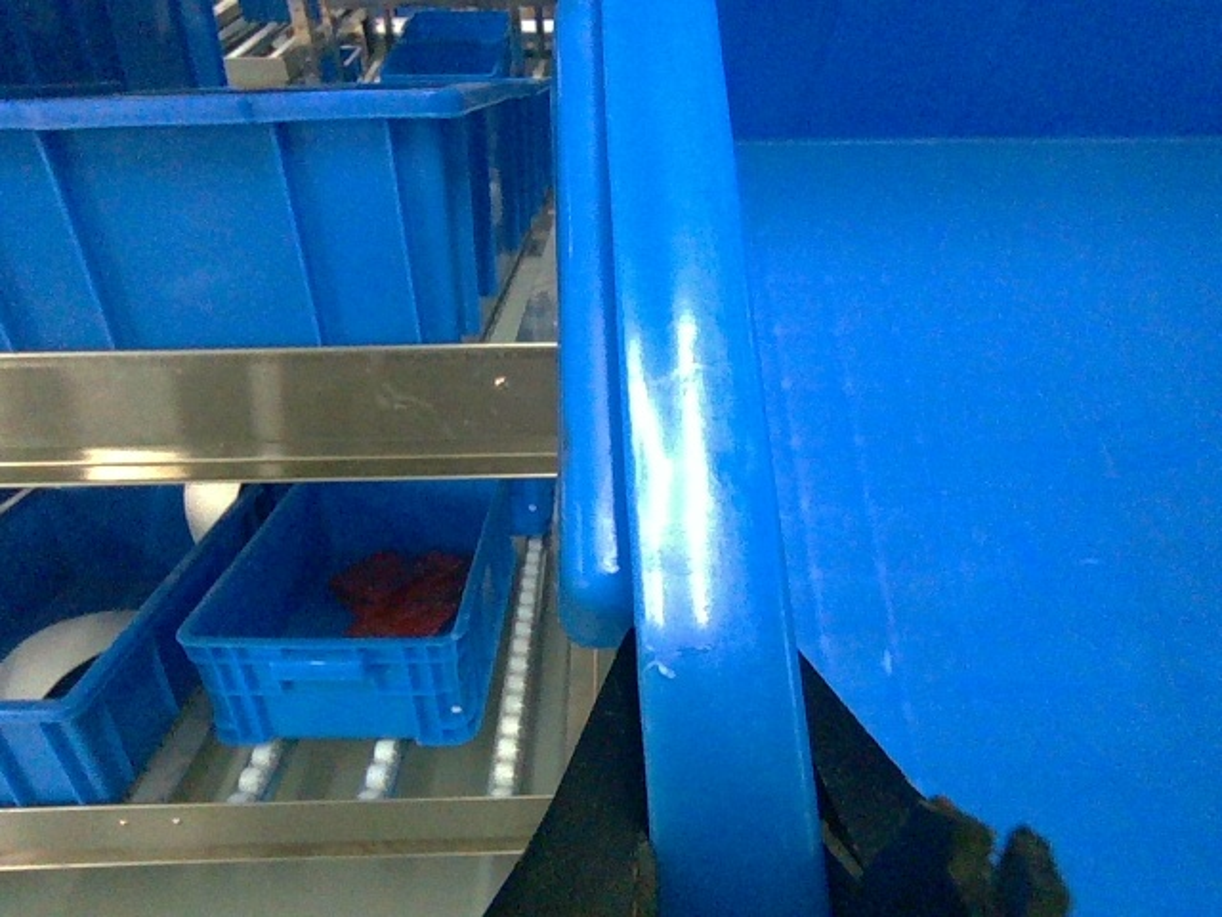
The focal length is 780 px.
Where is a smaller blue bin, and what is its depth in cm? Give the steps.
Pixel: (281, 669)
Edges: (195, 613), (505, 613)
Size in the image = 505 - 195 = 310 px
Actual size ≈ 35.0 cm
Distance = focal length * actual size / size in the image = 780 * 35.0 / 310 = 88.1 cm
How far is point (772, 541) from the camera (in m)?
0.079
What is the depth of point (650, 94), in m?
0.099
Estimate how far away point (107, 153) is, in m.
0.424
